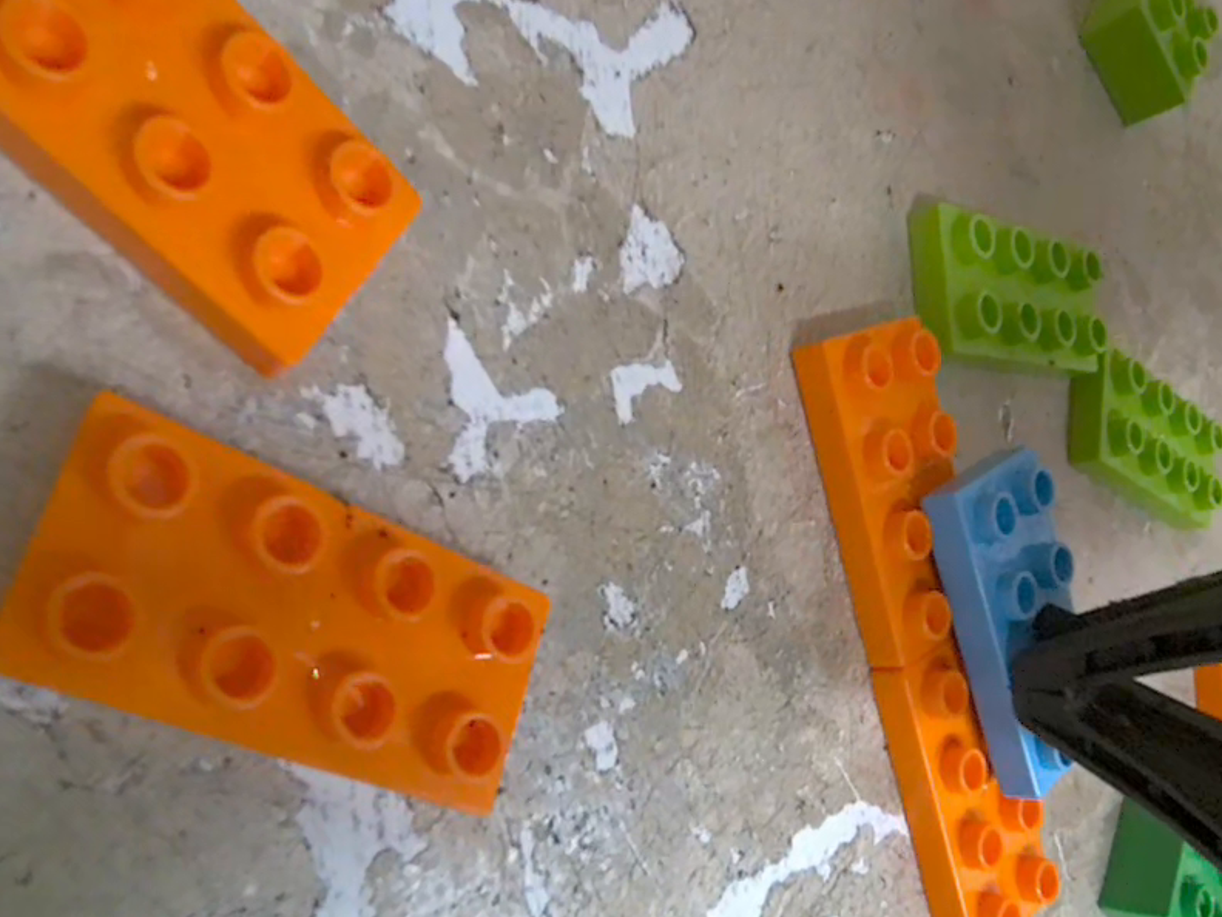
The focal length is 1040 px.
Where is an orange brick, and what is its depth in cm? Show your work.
Location: (263, 598)
Opposite edges: (38, 527), (527, 690)
Span in the image = √((527 − 38)² + (690 − 527)²) = 515 px
Real span ≈ 6.2 cm
Distance = focal length × real span ÷ span in the image = 1040 × 6.2 ÷ 515 = 12.5 cm
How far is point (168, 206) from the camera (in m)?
0.123
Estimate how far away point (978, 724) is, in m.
0.221
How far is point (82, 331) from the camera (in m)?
0.126
